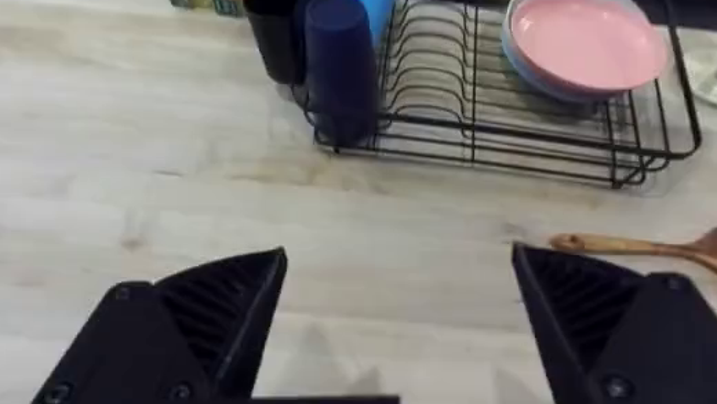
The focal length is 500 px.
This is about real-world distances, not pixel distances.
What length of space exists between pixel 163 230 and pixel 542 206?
0.394 m

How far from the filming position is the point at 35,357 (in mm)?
457

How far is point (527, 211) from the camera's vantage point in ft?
1.744

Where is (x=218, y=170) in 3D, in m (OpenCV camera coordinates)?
(-0.149, -0.034, 0.551)

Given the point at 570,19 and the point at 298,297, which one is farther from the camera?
the point at 570,19

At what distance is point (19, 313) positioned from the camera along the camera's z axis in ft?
1.560

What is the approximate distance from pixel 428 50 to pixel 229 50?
24.7cm

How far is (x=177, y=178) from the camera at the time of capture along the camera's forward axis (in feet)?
1.791

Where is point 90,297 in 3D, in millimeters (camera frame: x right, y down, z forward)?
(-247, 88, 483)

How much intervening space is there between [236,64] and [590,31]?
0.430 meters

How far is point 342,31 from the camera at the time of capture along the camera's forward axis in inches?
16.93

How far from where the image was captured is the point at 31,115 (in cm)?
58.3

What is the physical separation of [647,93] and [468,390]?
440mm

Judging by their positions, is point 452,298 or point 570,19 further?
point 570,19

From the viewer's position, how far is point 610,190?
1.790ft

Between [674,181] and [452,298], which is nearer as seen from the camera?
[452,298]

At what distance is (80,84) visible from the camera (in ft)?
1.985

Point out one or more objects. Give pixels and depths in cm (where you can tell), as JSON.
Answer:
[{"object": "table", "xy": [110, 148], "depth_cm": 56.3}, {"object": "pink plate", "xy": [585, 36], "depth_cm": 59.2}, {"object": "black wire rack", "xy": [523, 120]}]
